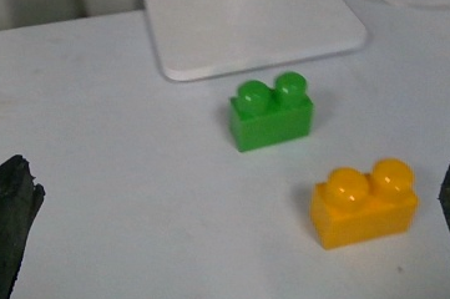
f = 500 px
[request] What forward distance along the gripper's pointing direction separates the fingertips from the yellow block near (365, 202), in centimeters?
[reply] 16.7 centimeters
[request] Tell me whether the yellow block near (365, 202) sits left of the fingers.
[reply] no
